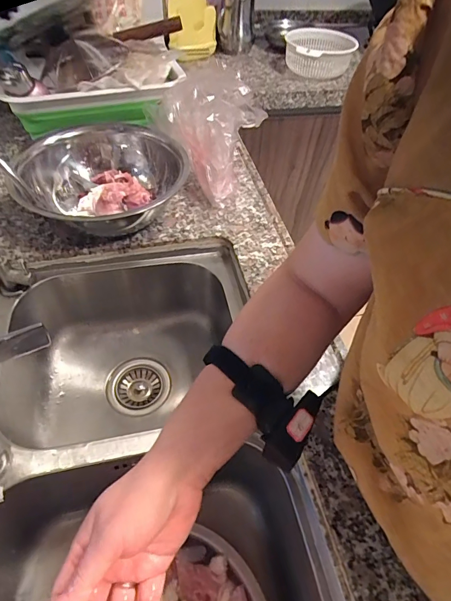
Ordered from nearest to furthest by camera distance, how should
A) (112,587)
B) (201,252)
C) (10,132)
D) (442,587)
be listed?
1. (442,587)
2. (112,587)
3. (201,252)
4. (10,132)

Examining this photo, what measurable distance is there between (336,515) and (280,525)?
0.229 meters

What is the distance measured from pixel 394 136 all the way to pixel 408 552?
0.894 ft

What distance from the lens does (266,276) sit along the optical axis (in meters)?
0.586

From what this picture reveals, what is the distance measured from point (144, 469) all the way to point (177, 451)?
0.027 metres

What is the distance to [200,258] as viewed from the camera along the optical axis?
0.650 meters

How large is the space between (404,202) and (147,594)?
325mm

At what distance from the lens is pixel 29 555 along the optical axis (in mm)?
491

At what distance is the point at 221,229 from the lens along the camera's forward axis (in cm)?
64.9

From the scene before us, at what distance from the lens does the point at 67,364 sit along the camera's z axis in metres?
0.668

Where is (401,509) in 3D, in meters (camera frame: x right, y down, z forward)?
(0.129, 0.153, 0.272)

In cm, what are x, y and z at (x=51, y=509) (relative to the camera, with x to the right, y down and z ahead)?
(-23.1, 27.8, 49.4)

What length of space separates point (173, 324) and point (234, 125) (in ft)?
1.256

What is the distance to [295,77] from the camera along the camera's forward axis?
1129mm

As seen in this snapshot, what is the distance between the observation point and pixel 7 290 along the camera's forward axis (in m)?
0.591

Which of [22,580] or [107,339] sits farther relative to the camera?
[107,339]

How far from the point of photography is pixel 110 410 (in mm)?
628

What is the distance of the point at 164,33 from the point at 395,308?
104.0 cm

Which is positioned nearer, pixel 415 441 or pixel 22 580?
pixel 415 441

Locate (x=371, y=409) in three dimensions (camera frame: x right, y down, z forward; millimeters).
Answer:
(102, 76, 261)

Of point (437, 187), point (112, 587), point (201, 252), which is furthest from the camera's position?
point (201, 252)

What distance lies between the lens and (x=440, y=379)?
188 mm

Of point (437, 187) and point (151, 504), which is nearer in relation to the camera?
point (437, 187)
